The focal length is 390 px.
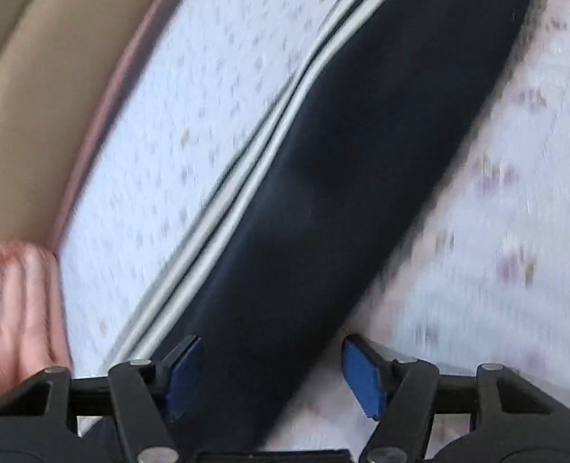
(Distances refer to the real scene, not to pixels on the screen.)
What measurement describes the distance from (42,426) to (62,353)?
51.4 cm

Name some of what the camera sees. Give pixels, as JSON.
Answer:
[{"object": "trouser leg", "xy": [375, 146]}]

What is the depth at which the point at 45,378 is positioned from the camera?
3.04 inches

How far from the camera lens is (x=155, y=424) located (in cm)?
6.4

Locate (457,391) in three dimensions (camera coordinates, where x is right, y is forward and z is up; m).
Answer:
(0.043, 0.083, -0.039)

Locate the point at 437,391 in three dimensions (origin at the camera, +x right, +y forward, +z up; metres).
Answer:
(0.038, 0.084, -0.039)

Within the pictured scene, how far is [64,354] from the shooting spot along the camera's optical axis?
0.471m

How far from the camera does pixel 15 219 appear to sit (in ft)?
2.200

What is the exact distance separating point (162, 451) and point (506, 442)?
0.060 m

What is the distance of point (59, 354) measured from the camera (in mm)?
463

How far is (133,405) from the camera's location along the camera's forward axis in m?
0.071

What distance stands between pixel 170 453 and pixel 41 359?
20.24 inches

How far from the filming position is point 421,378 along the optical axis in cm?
8.6

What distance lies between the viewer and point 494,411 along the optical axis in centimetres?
6.7
